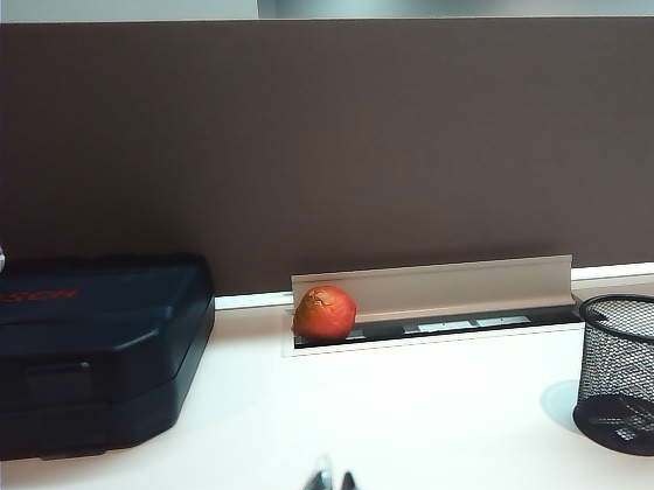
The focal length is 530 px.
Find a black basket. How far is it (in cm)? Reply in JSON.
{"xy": [642, 338], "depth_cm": 37.3}
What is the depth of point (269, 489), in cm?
38.0
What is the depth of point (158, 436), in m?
0.45
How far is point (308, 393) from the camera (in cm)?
50.1
